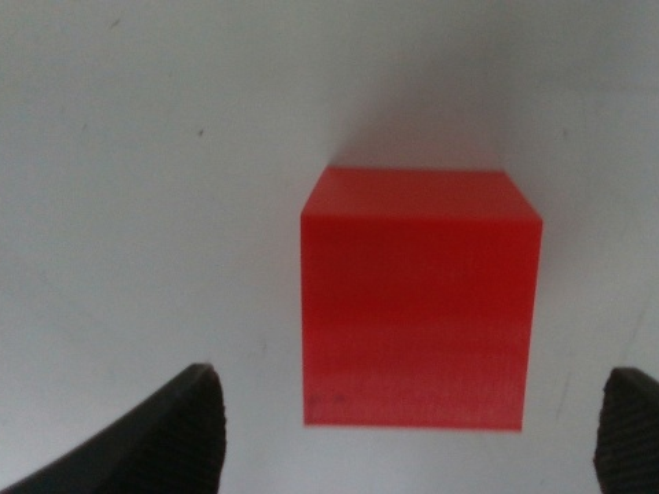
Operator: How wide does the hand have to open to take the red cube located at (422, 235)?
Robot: About 0.049 m
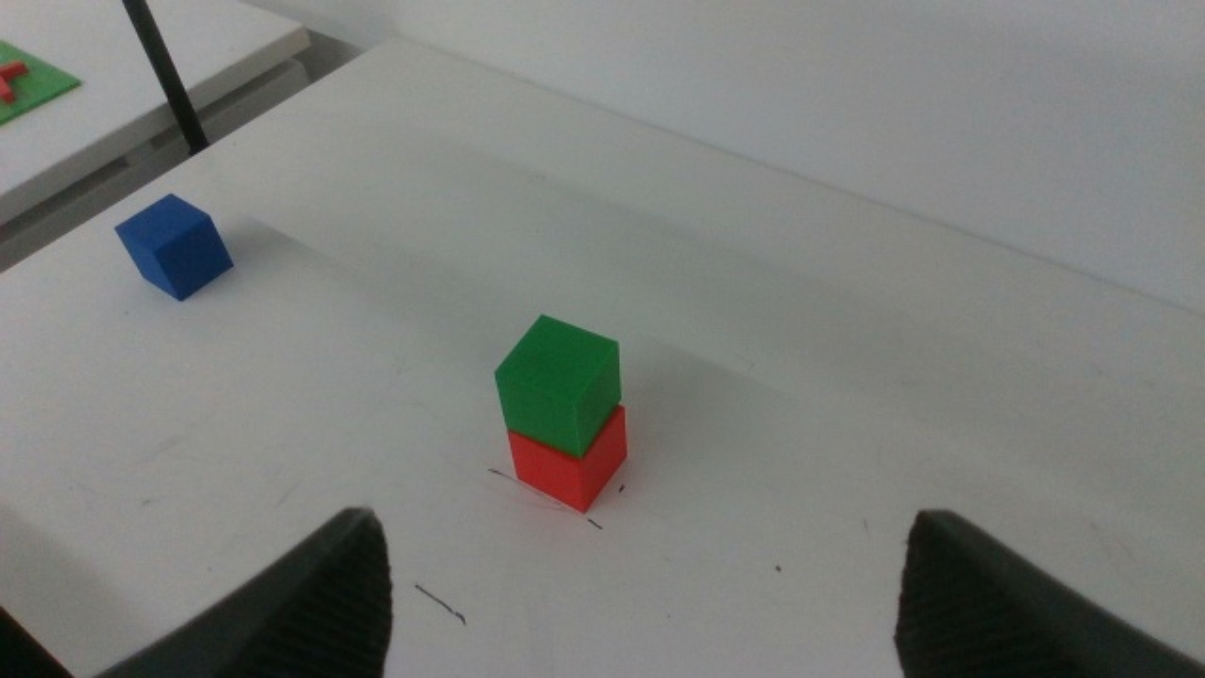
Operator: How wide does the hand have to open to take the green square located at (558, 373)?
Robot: About 0.068 m
